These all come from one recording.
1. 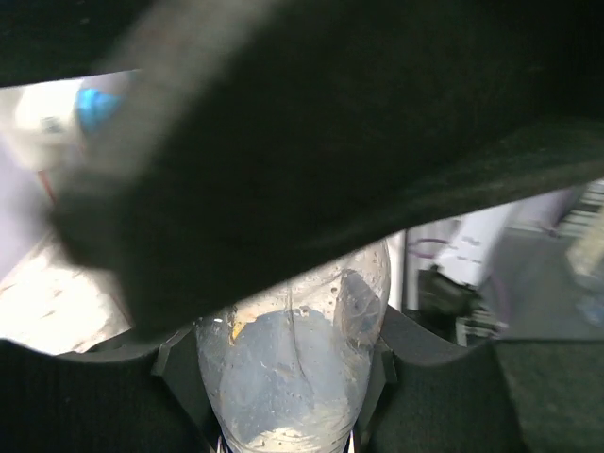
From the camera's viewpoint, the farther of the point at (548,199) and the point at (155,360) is the point at (548,199).
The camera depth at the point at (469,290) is 0.51 metres.
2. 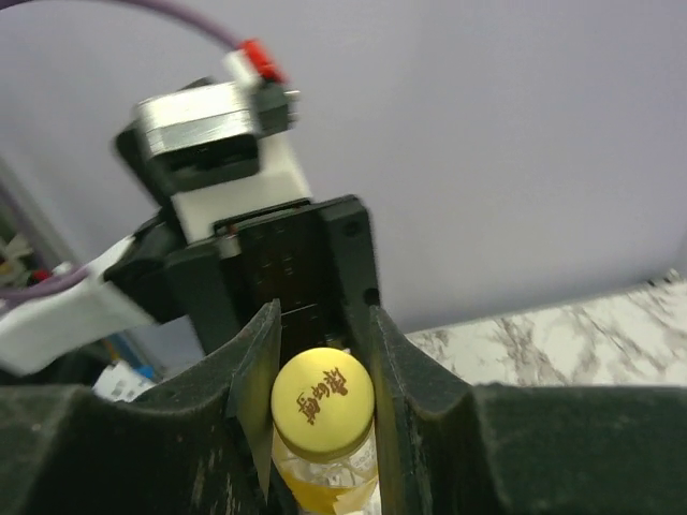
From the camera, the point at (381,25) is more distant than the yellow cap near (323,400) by 0.39 metres.
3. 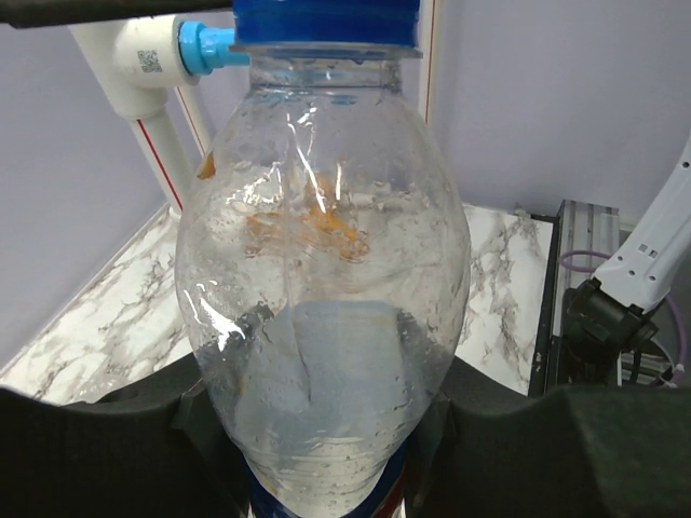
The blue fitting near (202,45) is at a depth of 0.22 metres.
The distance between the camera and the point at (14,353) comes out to 0.64 metres.
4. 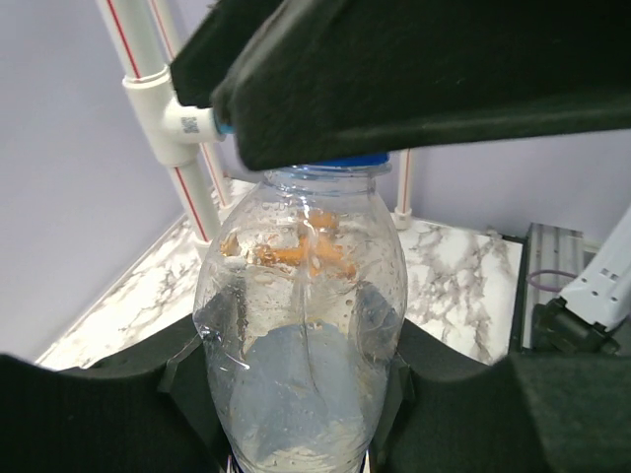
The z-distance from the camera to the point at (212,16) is 0.11 metres.
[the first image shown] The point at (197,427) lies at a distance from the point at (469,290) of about 0.50 metres.
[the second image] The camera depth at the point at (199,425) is 0.07 metres.
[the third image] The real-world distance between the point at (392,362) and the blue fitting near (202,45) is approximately 0.22 metres.
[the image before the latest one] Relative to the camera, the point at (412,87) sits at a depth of 0.71 metres.
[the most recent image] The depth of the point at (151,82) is 0.25 metres.
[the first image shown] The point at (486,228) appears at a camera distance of 0.47 metres.
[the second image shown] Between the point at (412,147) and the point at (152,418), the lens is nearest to the point at (152,418).
